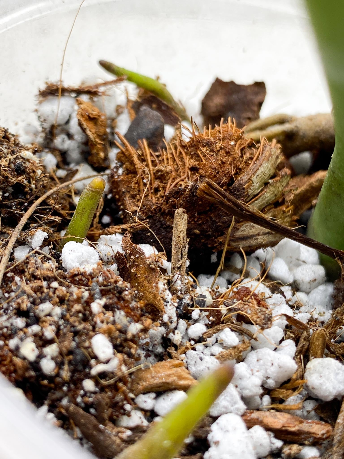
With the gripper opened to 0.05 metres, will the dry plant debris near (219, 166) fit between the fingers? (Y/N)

Y

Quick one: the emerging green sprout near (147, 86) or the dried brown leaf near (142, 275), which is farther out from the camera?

emerging green sprout

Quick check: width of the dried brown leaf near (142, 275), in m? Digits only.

0.005

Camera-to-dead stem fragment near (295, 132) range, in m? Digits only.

0.128

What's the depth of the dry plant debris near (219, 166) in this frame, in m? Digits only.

0.098

